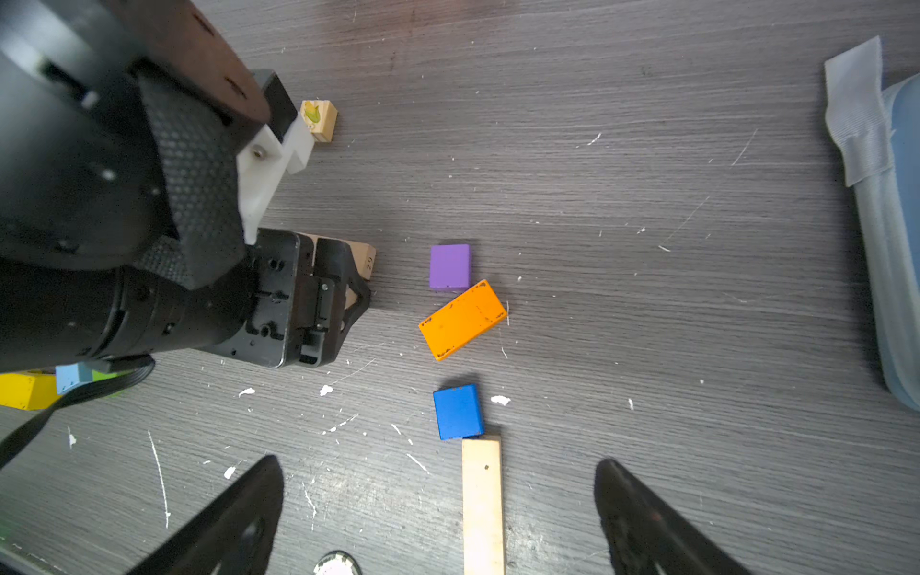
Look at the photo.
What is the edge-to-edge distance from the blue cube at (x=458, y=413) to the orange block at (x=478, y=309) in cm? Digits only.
1.9
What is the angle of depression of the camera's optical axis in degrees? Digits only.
75
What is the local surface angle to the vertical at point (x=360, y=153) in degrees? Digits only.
90
